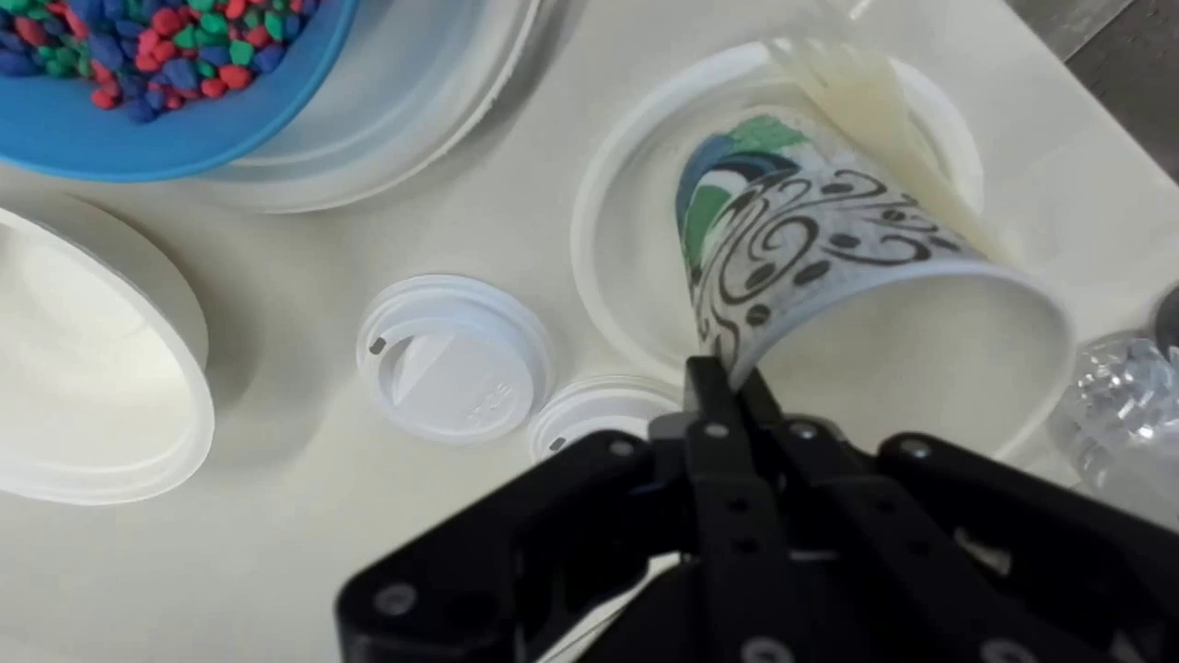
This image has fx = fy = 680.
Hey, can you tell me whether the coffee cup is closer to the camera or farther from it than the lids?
Closer.
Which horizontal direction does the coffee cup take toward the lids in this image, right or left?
Left.
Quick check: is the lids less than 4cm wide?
No.
